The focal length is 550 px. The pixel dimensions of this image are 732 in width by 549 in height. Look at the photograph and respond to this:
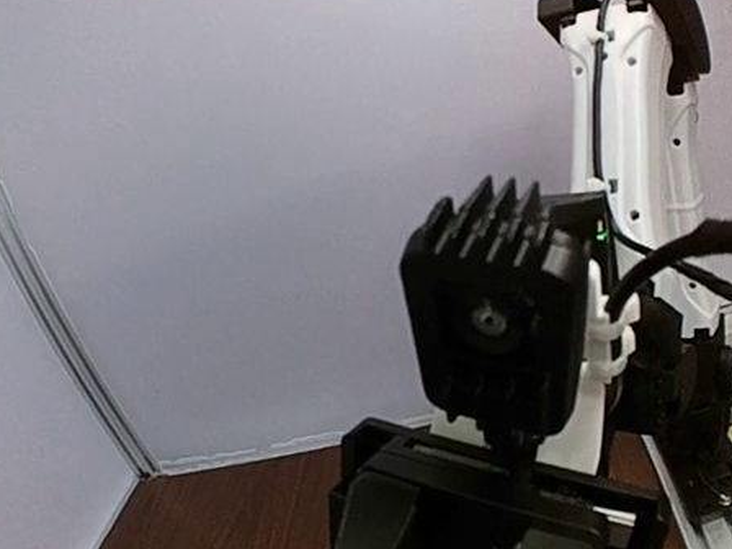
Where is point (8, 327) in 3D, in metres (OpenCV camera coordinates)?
(-0.505, 0.069, 0.665)

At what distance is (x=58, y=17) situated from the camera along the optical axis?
588 millimetres

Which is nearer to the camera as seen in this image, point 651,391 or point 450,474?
point 450,474

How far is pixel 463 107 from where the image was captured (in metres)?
0.576

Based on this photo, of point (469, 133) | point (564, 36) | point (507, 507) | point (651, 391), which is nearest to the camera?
point (507, 507)

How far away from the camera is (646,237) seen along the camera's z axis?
259mm

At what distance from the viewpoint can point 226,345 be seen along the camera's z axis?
2.393 feet

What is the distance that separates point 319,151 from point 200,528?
0.485 m

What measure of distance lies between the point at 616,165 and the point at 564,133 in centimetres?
32.8

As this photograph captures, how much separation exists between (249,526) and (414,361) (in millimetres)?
293

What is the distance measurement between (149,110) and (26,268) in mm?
315

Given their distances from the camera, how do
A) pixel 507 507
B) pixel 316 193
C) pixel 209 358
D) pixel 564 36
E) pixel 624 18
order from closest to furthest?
pixel 507 507
pixel 624 18
pixel 564 36
pixel 316 193
pixel 209 358

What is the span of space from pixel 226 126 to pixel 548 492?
57.4cm

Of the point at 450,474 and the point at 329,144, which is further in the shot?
the point at 329,144

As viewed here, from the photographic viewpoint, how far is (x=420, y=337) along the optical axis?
116 mm

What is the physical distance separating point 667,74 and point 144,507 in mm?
795

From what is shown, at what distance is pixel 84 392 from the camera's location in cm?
76.7

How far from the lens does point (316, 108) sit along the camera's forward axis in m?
0.599

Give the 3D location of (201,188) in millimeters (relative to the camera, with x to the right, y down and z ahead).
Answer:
(-201, -106, 650)

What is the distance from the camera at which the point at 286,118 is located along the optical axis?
0.607 metres

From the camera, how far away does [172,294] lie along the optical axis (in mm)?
712

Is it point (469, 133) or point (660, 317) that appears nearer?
point (660, 317)

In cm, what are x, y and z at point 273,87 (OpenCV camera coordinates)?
(-10.4, -21.2, 59.5)
